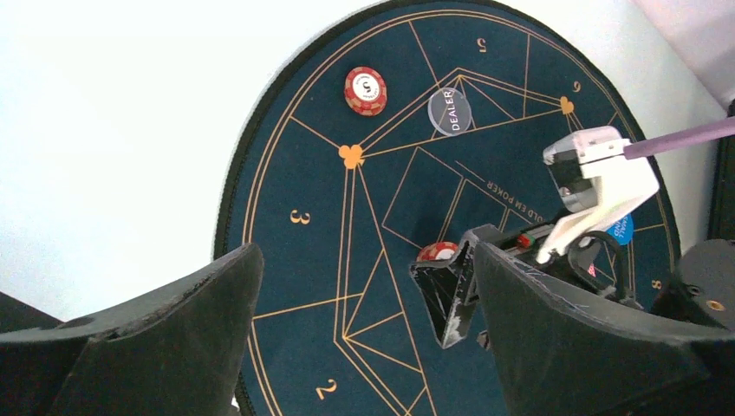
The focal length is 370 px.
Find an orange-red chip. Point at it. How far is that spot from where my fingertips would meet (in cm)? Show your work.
Where the fingertips would meet: pixel (364, 253), depth ≈ 14.9 cm
Orange-red chip: pixel (366, 91), depth ≈ 33.9 cm
Ahead = object depth - fingertip depth = 33.9 - 14.9 = 19.0 cm
Right of the fingertips ≈ -0.1 cm
Down from the fingertips ≈ -12.5 cm
Distance = √(ahead² + right² + down²) = √(19.0² + (-0.1)² + (-12.5)²) = 22.7 cm
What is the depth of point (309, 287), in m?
0.309
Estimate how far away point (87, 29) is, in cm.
26.9
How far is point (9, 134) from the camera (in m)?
0.245
